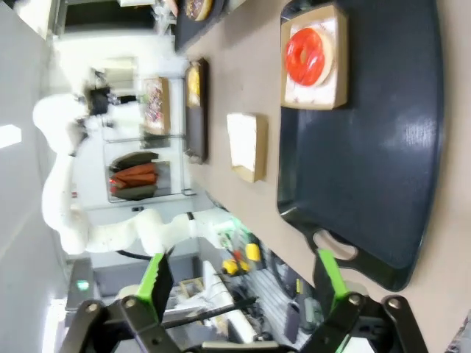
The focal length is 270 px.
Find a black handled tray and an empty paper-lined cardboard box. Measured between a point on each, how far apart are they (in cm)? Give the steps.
Black handled tray: pixel (383, 147), depth ≈ 29.1 cm
Empty paper-lined cardboard box: pixel (247, 143), depth ≈ 60.2 cm
Offset across the image ≈ 16.0 cm
Depth offset = 60.2 − 29.1 = 31.1 cm
Distance = √(offset across the image² + depth offset²) = √(16.0² + 31.1²) = 35.0 cm
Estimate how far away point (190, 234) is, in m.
1.09
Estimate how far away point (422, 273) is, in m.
0.25
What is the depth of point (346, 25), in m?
0.30
